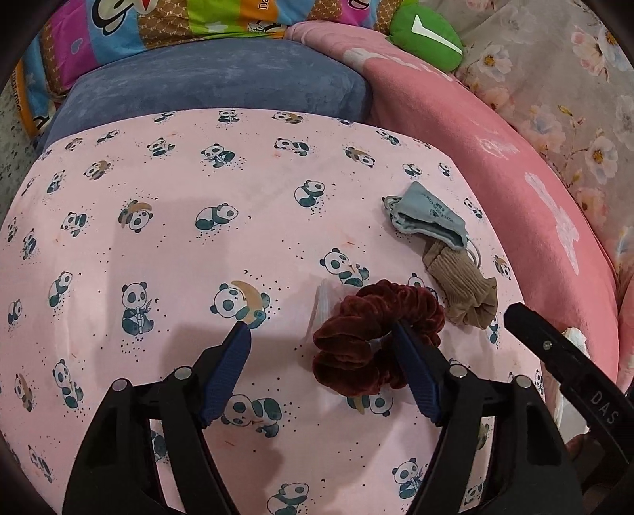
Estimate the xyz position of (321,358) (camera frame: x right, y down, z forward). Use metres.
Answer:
(-0.001, 0.050, 0.117)

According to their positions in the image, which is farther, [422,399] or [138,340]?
[138,340]

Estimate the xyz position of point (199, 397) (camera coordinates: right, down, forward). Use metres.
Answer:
(-0.040, 0.045, 0.063)

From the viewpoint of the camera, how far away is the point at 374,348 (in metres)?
0.123

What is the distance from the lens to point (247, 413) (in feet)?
0.370

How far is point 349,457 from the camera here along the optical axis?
11.3cm

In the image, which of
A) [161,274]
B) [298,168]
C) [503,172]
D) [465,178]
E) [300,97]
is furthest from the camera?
[300,97]

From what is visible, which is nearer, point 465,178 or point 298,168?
point 298,168

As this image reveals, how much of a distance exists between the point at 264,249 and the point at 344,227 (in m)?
0.066

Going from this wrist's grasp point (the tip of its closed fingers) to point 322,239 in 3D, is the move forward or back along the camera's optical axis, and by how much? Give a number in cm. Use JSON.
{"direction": "forward", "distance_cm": 5.1}

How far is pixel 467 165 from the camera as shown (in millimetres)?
352

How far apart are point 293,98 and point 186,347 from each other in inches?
18.12

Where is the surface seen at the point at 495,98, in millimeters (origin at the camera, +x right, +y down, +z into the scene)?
(723, -674, 657)

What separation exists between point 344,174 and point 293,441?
22.1 cm

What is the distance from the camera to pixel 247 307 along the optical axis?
142 millimetres

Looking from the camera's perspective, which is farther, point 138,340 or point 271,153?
point 271,153

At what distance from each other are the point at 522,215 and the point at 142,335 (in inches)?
19.25

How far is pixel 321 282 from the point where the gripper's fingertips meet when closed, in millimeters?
39

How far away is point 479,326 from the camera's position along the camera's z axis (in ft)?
0.534

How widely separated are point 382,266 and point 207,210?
140 mm

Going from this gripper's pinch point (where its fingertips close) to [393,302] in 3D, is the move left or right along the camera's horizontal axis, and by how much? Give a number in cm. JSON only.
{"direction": "right", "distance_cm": 3.8}

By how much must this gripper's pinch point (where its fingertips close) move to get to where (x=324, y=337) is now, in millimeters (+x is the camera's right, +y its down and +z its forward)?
(1, 2, -18)

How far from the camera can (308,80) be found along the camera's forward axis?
396mm

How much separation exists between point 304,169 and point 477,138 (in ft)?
1.122

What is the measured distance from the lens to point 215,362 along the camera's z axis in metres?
0.077

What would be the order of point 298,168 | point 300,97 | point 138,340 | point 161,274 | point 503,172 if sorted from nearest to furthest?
point 138,340 < point 161,274 < point 298,168 < point 503,172 < point 300,97

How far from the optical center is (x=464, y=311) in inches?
6.48
